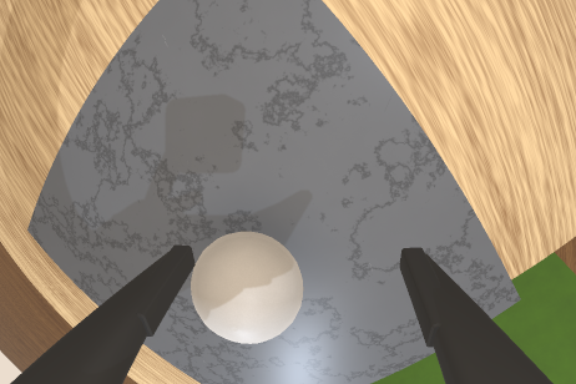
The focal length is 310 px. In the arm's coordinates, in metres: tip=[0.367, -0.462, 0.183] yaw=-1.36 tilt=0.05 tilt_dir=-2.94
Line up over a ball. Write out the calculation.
Ball: pixel (247, 287)
Where the gripper would land: (310, 153)
Offset right in the image ≈ -0.033 m
Offset up in the image ≈ -0.054 m
Image right, in the arm's axes = (cos(yaw), sin(yaw)) = (cos(-1.36), sin(-1.36)) = (0.209, -0.978)
Image up, in the arm's axes = (-sin(yaw), cos(yaw)) = (0.978, 0.209)
Move = offset right × image right + offset up × image up = -0.033 × (0.209, -0.978) + (-0.054) × (0.978, 0.209) = (-0.060, 0.021) m
New position = tip + move = (0.367, -0.462) + (-0.060, 0.021) = (0.307, -0.441) m
Distance to move = √((-0.060)² + 0.021²) = 0.064 m
Lined up to begin with (within 0.02 m)? 0.064 ≥ 0.02, so no
